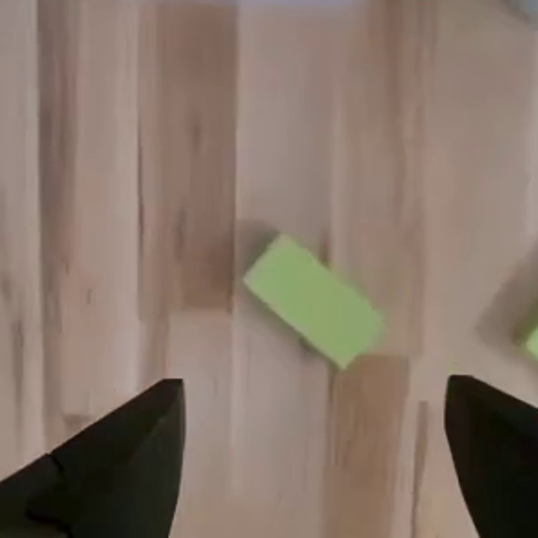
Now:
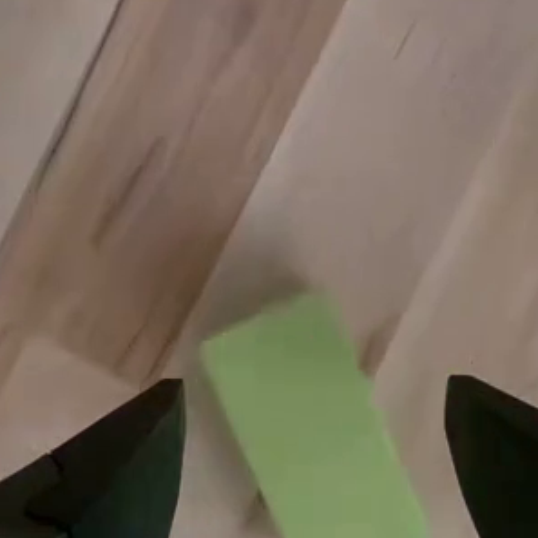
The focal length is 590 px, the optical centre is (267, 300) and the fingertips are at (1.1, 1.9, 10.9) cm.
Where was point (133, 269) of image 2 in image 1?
[199, 262]
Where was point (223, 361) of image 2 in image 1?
[257, 283]
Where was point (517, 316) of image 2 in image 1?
[387, 205]
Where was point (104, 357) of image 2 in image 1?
[205, 307]
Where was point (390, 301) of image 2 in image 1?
[322, 225]
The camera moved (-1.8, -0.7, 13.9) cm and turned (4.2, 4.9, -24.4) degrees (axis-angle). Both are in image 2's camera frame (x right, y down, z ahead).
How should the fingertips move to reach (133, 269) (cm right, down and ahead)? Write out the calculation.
Match in image 1: (199, 262)
Lens distortion: small
Corrected for the turn = (199, 262) rotated by (-4.2, -4.9, 24.4) degrees = (162, 268)
Disparity in x = 162 − 133 = 29 px
Pixels from centre = 162 − 267 = -105 px
Depth = (focal length × move right − pixels from centre × move ahead) / disparity = (590 × (-1.8) − (-105) × 13.9) / 29 = (-1062 − (-1459.5)) / 29 = 397.5 / 29 = 13.7 cm
Right of the camera = (x − centre x) × depth / focal length = (133 − 267) × 13.7 / 590 = -3.1 cm
Down from the camera = (y − centre y) × depth / focal length = (269 − 300) × 13.7 / 590 = -0.7 cm
From the fingertips = (right, down, depth) − fingertips = (-3.1, -0.7, 13.7) − (1.1, 1.9, 10.9) = (-4.2, -2.6, 2.8) cm
Between the fingers? no
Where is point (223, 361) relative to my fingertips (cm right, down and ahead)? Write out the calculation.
Match in image 1: (257, 283)
Lens distortion: small
Corrected for the turn = (257, 283) rotated by (-4.2, -4.9, 24.4) degrees = (207, 312)
Disparity in y = 312 − 361 = -49 px
Pixels from centre = 312 − 300 = 12 px
Depth = (focal length × move down − pixels from centre × move ahead) / disparity = (590 × (-0.7) − 12 × 13.9) / (-49) = (-413 − 166.8) / (-49) = -579.8 / (-49) = 11.8 cm
Right of the camera = (x − centre x) × depth / focal length = (223 − 267) × 11.8 / 590 = -0.9 cm
Down from the camera = (y − centre y) × depth / focal length = (361 − 300) × 11.8 / 590 = 1.2 cm
From the fingertips = (right, down, depth) − fingertips = (-0.9, 1.2, 11.8) − (1.1, 1.9, 10.9) = (-2.0, -0.7, 0.9) cm
Between the fingers? maybe
